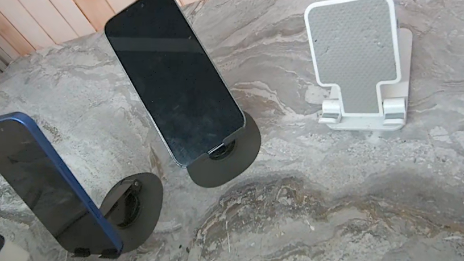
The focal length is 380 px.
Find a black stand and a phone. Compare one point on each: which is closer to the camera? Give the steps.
Black stand: pixel (224, 161), depth ≈ 37.4 cm
Phone: pixel (171, 71), depth ≈ 33.6 cm
Depths: 33.6 < 37.4
Answer: phone
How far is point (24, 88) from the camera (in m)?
0.710
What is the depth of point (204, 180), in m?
0.372
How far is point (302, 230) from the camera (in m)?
0.297
